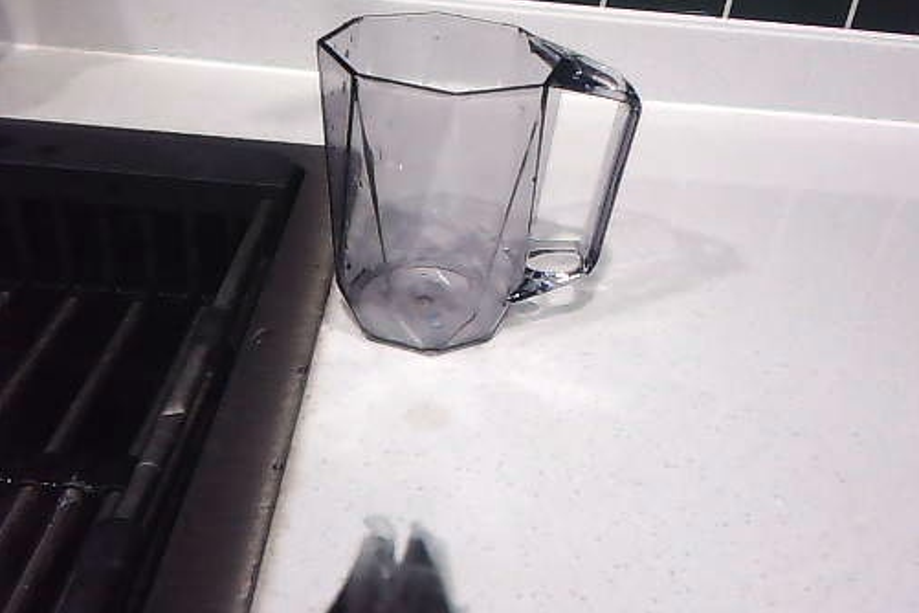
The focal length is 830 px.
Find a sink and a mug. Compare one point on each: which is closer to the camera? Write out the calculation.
Sink: pixel (43, 399), depth ~ 35.4 cm
Mug: pixel (450, 178), depth ~ 26.6 cm
Depths: 26.6 < 35.4
Closer to the camera: mug
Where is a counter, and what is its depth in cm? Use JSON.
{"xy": [705, 434], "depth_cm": 27.3}
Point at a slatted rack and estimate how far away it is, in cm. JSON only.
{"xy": [8, 434], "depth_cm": 33.3}
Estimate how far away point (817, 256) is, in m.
0.385
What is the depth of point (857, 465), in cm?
26.7
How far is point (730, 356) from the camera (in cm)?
31.0
